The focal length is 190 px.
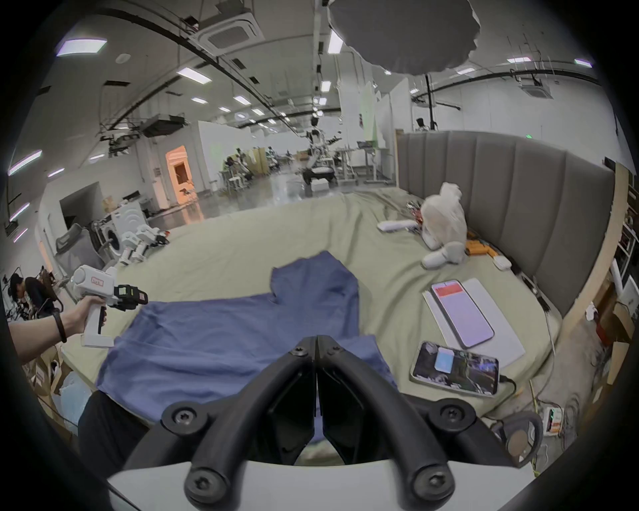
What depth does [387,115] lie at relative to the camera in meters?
2.760

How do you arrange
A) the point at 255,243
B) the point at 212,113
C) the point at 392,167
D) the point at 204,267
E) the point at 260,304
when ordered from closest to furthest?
the point at 260,304, the point at 204,267, the point at 255,243, the point at 392,167, the point at 212,113

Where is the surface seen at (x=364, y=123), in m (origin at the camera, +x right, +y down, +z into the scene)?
(1.012, -2.970, 3.487)

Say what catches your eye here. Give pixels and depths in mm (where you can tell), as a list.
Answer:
- grey headboard (518, 194)
- plush toy (444, 221): 434 mm
- shirt (224, 332): 328 mm

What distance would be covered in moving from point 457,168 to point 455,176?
1.20 inches

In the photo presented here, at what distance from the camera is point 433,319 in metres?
0.293

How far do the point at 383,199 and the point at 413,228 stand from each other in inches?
13.62

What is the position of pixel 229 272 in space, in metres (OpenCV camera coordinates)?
(-0.266, 0.050, 0.517)

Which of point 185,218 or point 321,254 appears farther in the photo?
point 185,218

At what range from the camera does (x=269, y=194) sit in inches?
155.51

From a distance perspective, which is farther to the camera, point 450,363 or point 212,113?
point 212,113

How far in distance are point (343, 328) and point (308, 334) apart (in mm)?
63

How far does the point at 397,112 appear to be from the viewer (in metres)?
2.320

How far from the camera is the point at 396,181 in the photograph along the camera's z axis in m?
1.076

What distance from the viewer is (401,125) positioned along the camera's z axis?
2292 millimetres

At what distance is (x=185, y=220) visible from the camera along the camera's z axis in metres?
3.609

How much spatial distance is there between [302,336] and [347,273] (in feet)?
0.571

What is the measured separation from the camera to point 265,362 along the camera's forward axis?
26.9 centimetres
